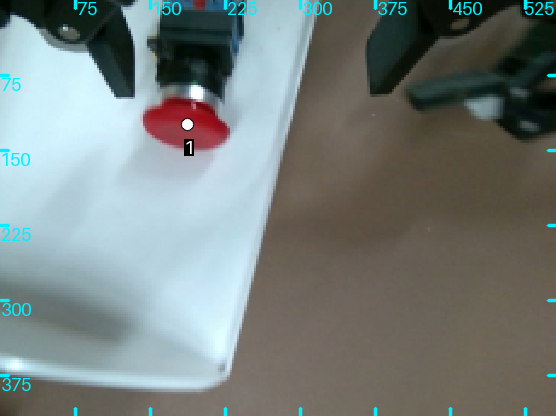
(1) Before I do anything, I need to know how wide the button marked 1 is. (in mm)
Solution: ~38 mm
